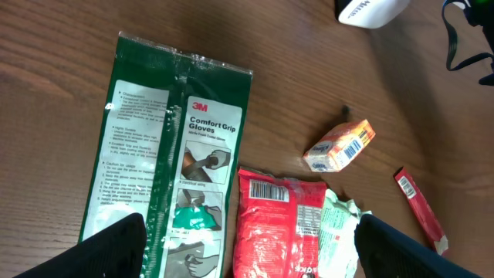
Q: Please tell me how long the small orange box is.
A: 87mm
B: 140mm
A: A
Q: The red stick packet near (434,232) is how far from the camera?
A: 174mm
B: 377mm
A: B
